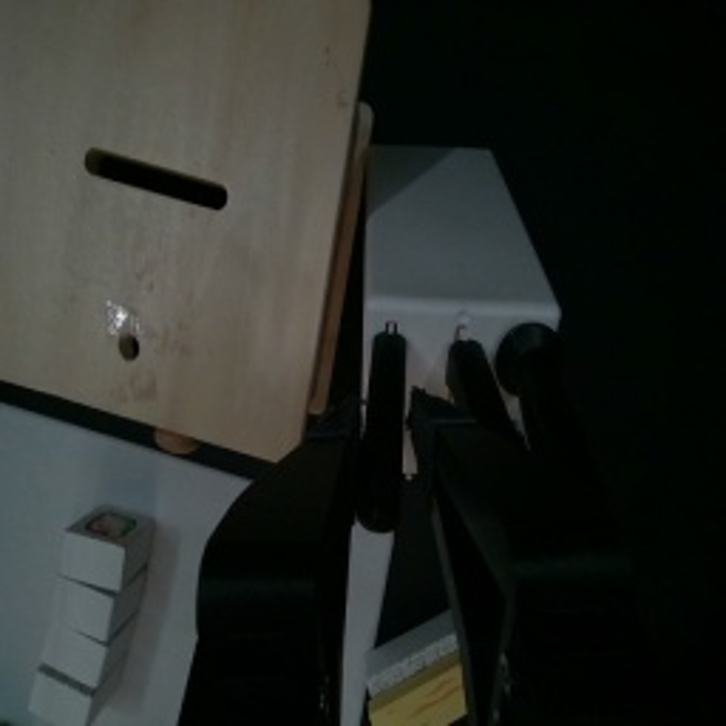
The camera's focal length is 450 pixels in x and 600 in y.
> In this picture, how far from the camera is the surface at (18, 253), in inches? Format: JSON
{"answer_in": 7.1}
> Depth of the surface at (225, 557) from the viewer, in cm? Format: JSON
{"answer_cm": 7.3}
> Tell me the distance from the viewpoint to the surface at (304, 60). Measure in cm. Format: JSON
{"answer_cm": 16.9}
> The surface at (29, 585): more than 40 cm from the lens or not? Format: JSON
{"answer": false}
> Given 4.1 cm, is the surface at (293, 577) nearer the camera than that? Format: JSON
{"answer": false}
